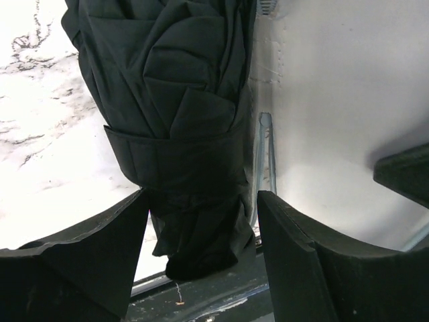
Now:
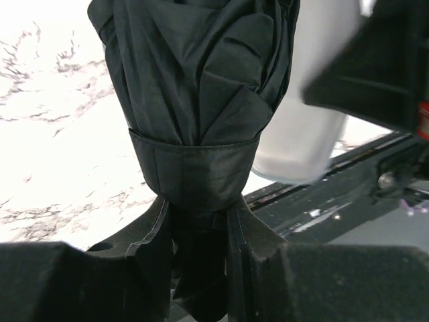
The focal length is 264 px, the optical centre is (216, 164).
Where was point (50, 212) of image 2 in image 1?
hidden
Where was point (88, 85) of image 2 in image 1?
[70, 91]
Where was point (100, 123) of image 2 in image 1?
[91, 144]
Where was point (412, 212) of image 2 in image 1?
out of view
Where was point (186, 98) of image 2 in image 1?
moved
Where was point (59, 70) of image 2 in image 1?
[20, 68]
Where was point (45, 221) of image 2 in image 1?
hidden
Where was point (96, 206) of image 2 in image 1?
hidden
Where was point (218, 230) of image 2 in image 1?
on the gripper
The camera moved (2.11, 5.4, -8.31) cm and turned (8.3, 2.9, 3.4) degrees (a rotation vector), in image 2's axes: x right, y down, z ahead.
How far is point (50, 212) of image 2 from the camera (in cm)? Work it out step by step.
In image 1: hidden, so can't triangulate
Estimated depth ~ 25.7 cm
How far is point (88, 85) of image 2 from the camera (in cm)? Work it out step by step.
In image 1: (70, 91)
Lens distortion: small
Corrected for the turn = (70, 91) rotated by (-8.3, -2.9, -3.4) degrees = (53, 138)
Parallax in y = 138 - 85 = 53 px
Pixels from centre = 138 - 164 = -26 px
Depth = (focal length * move down - pixels from centre * move ahead) / parallax = (264 * 5.4 - (-26) * (-8.31)) / 53 = (1425.6 - 216.06) / 53 = 1209.54 / 53 = 22.8 cm
